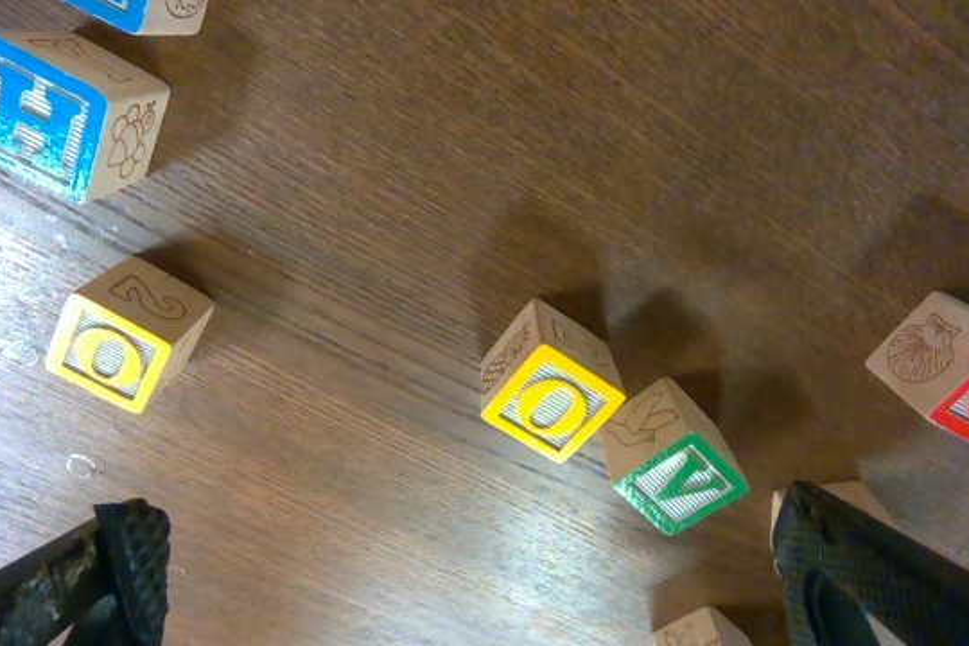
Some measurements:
Operator: Scanning the image from left to right, is the yellow cube seen at (135, 316) passed before the pale block seen at (948, 359)?
Robot: Yes.
Operator: If the two objects switched spots, which would shift right in the camera's view, the yellow cube seen at (135, 316) or the pale block seen at (948, 359)?
Robot: The yellow cube.
